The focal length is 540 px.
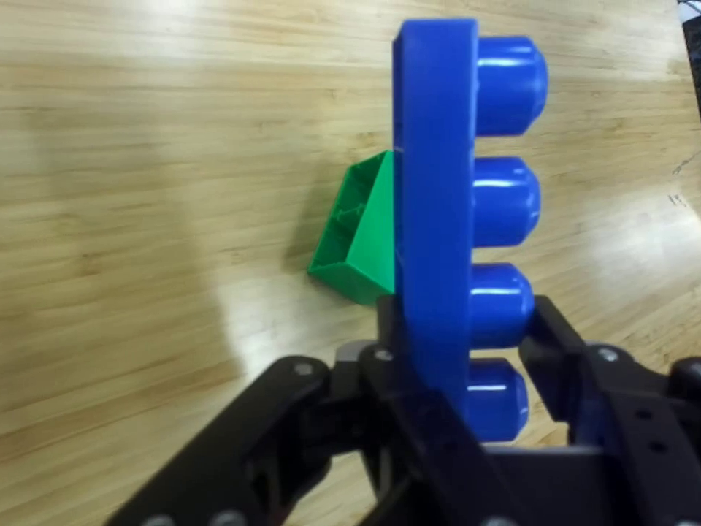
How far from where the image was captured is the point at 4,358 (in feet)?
0.59

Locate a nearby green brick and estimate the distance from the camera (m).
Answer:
(374, 240), 0.243 m

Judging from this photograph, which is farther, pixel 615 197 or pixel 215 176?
pixel 615 197

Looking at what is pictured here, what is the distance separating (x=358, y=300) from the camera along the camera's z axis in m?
0.27

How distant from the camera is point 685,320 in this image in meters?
0.51

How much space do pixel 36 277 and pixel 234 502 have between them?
14.0 cm

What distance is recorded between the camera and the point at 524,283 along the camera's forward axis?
0.15 metres

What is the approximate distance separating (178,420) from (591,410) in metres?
0.16

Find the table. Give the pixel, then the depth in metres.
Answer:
(656,240), 0.487 metres

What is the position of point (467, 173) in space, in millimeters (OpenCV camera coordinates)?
(29, -22, 133)

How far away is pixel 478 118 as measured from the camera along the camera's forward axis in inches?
5.25

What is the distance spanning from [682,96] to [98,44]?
0.58m

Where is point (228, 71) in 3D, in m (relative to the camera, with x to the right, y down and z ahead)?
(-0.054, -0.084, 0.240)

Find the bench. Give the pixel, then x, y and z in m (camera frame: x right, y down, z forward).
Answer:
[85,256], at (-0.095, -0.002, 0.197)

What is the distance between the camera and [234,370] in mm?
227

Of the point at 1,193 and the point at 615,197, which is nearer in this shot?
the point at 1,193

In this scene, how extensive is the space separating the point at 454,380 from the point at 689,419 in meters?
0.06

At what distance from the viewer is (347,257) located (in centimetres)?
23.4

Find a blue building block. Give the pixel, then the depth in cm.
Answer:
(438, 198), 13.5 cm

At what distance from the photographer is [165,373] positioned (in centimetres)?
21.0

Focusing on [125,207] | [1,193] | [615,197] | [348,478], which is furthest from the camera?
[615,197]
